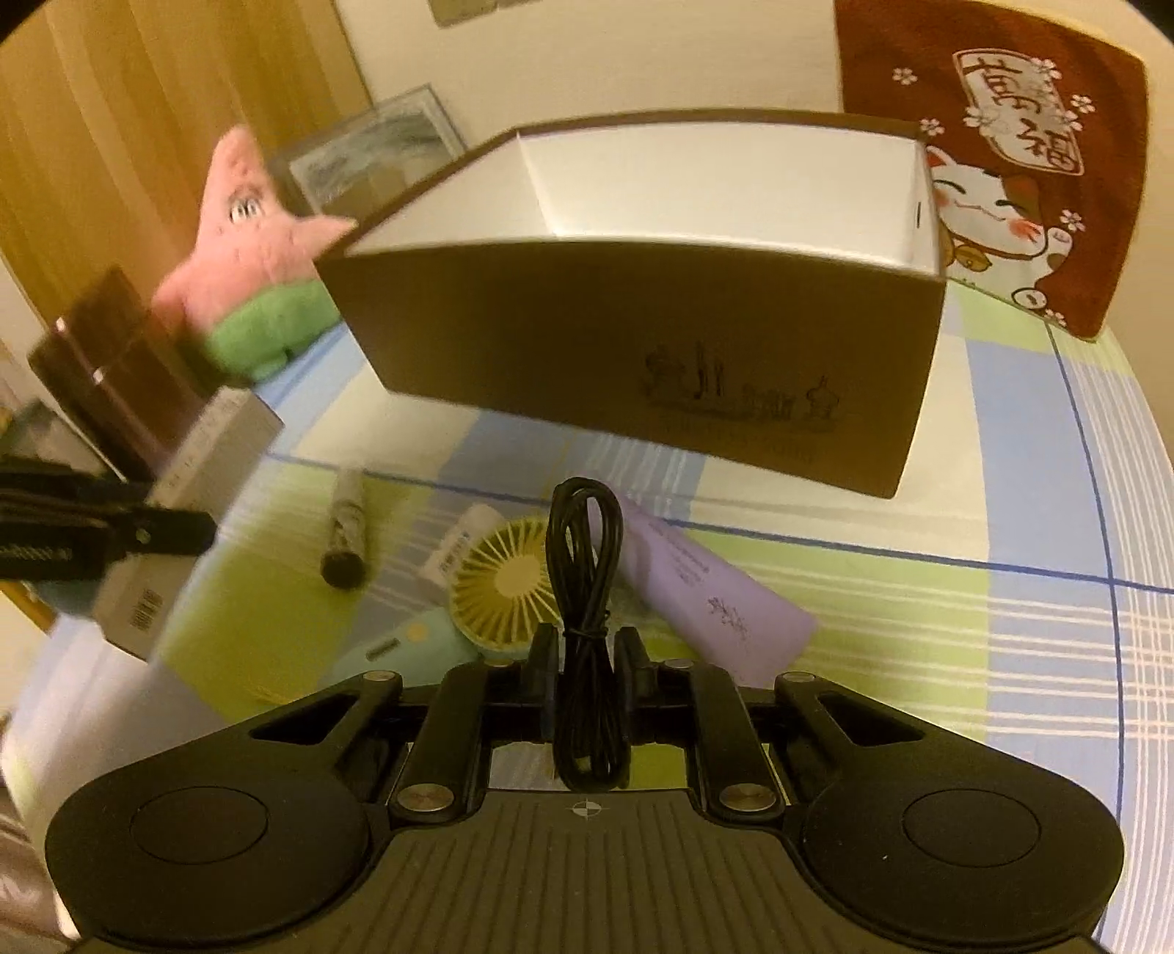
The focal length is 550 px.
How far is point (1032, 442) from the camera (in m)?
0.226
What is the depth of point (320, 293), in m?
0.426
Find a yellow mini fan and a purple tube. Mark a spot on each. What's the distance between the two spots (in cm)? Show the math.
Yellow mini fan: pixel (499, 597), depth ~ 21.4 cm
Purple tube: pixel (739, 627), depth ~ 20.5 cm
Offset in the image plane ~ 9.5 cm
Depth offset = 21.4 - 20.5 = 0.9 cm
Total distance = sqrt(offset in the image plane**2 + depth offset**2) = sqrt(9.5**2 + 0.9**2) = 9.5 cm
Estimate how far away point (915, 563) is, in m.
0.210
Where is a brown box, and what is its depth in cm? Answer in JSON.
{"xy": [731, 282], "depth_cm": 18.4}
